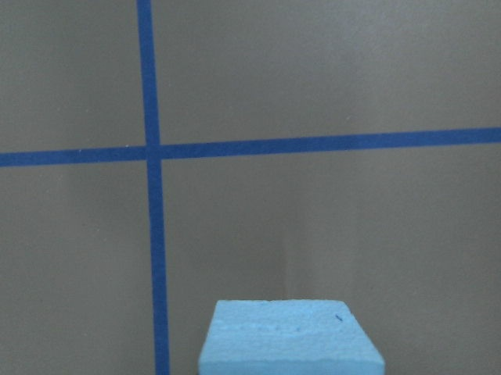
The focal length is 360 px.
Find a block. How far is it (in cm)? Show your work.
Location: (294, 336)
Endpoints: (207, 337), (368, 337)
Size in pixels = 368 - 207 = 161 px
Physical size ~ 5.6 cm
Distance = focal length * physical size / size in pixels = 360 * 5.6 / 161 = 12.5 cm
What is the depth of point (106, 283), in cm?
24.7
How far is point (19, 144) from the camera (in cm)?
25.4
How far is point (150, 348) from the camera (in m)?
0.24
